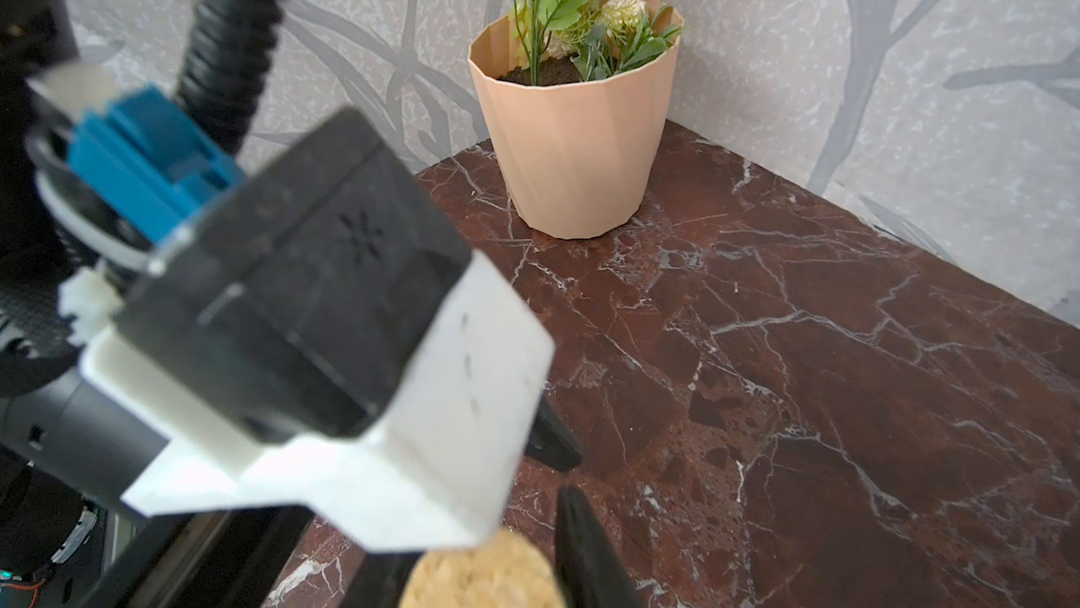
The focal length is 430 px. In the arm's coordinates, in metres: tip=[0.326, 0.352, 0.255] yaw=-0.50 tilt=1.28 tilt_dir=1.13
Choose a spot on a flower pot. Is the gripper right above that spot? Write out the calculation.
Flower pot: at (576, 136)
Going straight down, the gripper lands at: (490, 503)
Error right in the picture ≈ 0.057 m
Error up in the picture ≈ 0.307 m
Picture right, in the arm's axes = (cos(yaw), sin(yaw)) = (cos(-0.50), sin(-0.50)) = (0.878, -0.479)
Picture up, in the arm's axes = (-sin(yaw), cos(yaw)) = (0.479, 0.878)
Move = error right × picture right + error up × picture up = 0.057 × (0.878, -0.479) + 0.307 × (0.479, 0.878) = (0.197, 0.242) m
Target = tip + move = (0.326, 0.352) + (0.197, 0.242) = (0.523, 0.594) m
Distance to move = √(0.197² + 0.242²) = 0.312 m
Lined up (within 0.02 m)? 0.312 ≥ 0.02, so no
